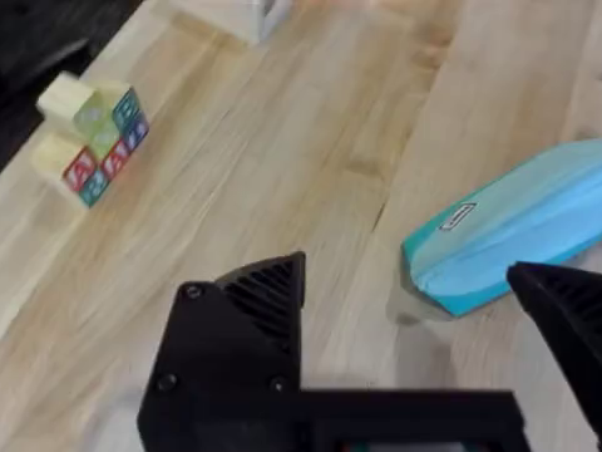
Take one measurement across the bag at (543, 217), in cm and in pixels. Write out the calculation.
Real span ≈ 8.5 cm
Edge pixels: (515, 167), (567, 258)
Span in the image = √((567 − 515)² + (258 − 167)²) = 105 px
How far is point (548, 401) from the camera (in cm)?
35.2
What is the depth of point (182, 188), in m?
0.406
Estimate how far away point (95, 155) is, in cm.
36.8
